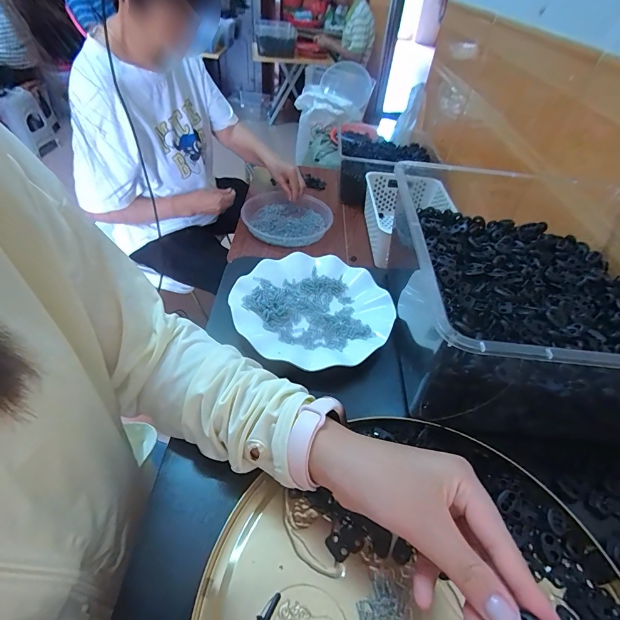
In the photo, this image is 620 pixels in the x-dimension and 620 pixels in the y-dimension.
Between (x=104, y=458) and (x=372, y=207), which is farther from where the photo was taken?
(x=372, y=207)

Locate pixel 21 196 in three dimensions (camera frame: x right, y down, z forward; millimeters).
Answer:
(-156, -61, 197)

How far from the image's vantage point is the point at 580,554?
278mm

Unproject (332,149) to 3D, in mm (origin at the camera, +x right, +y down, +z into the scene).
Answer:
(92, -660, 1499)

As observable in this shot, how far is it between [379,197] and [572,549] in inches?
36.26

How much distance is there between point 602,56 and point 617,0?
2.87 inches

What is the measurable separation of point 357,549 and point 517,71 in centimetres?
94.9

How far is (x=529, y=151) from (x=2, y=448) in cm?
83.3

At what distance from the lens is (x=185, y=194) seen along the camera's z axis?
3.320 ft

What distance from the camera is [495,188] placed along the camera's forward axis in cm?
98.4

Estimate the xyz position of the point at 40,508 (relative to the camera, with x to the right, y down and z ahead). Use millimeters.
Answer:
(-134, 99, 181)

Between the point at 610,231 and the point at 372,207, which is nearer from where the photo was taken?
the point at 610,231

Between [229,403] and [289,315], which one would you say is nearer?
[229,403]

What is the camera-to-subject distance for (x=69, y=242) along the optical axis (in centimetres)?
22.7

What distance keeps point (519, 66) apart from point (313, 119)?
3.539ft

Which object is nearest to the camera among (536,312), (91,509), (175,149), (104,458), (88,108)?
(91,509)

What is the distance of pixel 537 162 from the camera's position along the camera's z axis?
0.683 meters

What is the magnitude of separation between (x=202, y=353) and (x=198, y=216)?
32.72 inches

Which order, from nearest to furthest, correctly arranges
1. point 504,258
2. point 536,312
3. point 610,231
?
1. point 536,312
2. point 504,258
3. point 610,231

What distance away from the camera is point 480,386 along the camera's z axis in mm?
290

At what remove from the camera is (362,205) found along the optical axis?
1043 mm

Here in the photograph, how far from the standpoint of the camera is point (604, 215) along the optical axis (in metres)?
0.487

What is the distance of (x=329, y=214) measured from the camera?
39.66 inches
